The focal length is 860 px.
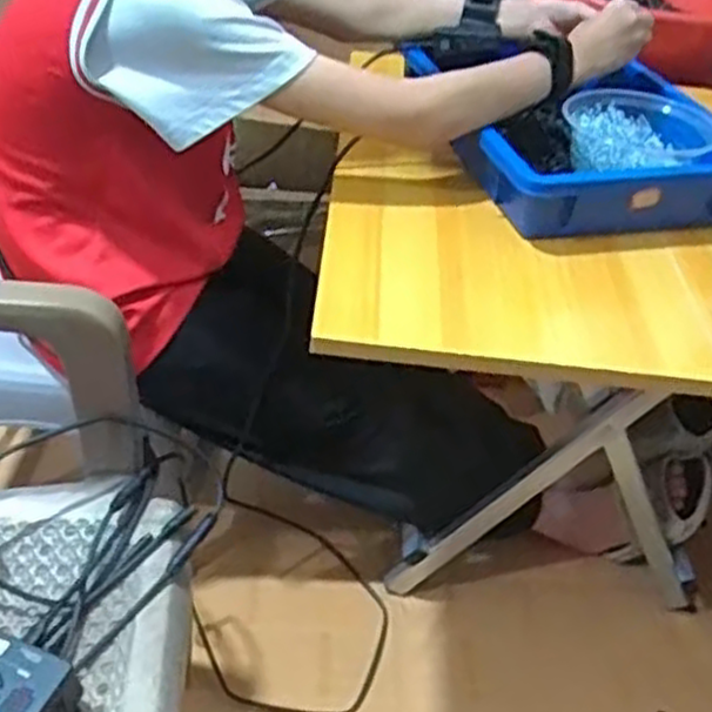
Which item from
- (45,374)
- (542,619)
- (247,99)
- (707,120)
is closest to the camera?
(247,99)

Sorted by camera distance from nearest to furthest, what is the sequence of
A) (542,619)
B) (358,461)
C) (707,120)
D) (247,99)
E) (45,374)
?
(247,99) < (707,120) < (45,374) < (358,461) < (542,619)

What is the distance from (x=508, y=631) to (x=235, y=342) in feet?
1.597

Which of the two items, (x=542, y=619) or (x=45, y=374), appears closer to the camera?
(x=45, y=374)

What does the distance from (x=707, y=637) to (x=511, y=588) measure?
234 mm

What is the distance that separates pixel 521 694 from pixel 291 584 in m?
0.290

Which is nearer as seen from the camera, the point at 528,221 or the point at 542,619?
the point at 528,221

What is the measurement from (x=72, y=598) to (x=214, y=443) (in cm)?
27.5

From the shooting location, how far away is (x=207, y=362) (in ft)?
2.791

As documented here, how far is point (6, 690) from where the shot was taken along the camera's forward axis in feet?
1.794

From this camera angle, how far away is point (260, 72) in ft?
2.229

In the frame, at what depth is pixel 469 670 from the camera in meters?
0.994

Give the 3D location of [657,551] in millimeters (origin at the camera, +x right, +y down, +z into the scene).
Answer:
(373, 242, 1088)

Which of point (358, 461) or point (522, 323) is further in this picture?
point (358, 461)

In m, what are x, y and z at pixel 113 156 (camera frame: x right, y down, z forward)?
(-0.219, -0.180, 0.765)

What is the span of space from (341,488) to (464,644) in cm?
24.2

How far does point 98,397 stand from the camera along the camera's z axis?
0.670 metres

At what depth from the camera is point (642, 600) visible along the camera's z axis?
42.30 inches

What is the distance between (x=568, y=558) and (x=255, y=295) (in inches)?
21.89

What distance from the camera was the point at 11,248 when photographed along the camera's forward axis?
787 millimetres

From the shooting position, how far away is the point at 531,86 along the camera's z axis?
76.5cm

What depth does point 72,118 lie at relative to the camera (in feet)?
2.384

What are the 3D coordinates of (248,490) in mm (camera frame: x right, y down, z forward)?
(-132, 165, 1062)
